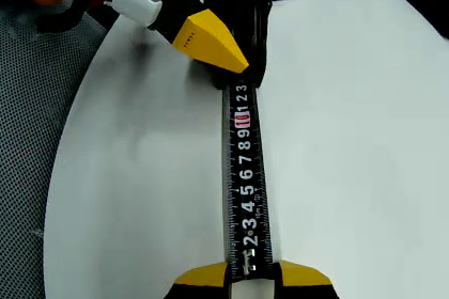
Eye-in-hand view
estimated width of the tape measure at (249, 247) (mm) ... 23
